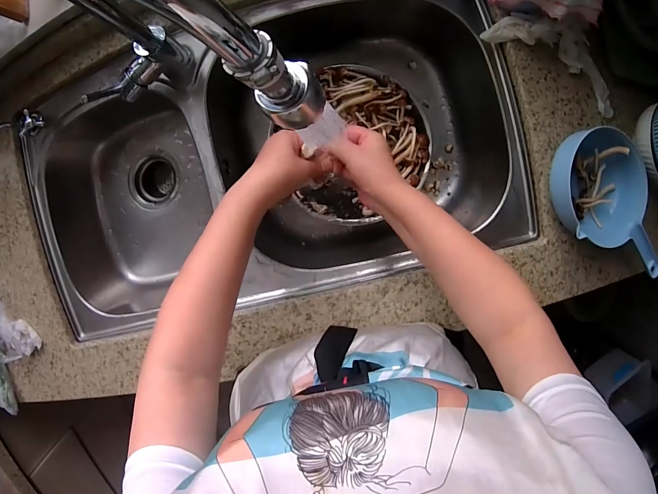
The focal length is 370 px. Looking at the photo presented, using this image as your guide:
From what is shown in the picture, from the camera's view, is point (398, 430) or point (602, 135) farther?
point (602, 135)

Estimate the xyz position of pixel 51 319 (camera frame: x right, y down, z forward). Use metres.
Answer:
(-0.480, 0.116, 0.496)

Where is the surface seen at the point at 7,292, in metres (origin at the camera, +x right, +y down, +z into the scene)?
(-0.599, 0.071, 0.491)

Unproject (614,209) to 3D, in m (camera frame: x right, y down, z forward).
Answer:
(0.441, -0.068, 0.443)

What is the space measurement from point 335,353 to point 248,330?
17.6 cm

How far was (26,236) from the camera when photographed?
468 mm

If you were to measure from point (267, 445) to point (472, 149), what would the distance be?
0.626 m

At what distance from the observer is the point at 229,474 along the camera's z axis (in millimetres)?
185

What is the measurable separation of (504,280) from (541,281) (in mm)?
214

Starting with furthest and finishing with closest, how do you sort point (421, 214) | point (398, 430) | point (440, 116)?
point (440, 116) > point (421, 214) > point (398, 430)

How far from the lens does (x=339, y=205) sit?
570 millimetres

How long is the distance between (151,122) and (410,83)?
49.1 cm

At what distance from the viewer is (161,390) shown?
277mm

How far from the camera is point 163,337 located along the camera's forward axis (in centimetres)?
30.0

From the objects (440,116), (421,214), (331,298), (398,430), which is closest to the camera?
(398,430)

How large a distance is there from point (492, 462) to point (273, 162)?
1.108 ft

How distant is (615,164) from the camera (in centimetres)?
43.1

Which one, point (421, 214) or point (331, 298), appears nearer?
point (421, 214)

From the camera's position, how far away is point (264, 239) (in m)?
0.650

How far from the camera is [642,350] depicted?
0.957 meters

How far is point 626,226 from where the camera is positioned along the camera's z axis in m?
0.422

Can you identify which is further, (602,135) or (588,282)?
(588,282)

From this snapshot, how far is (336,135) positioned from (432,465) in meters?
0.371
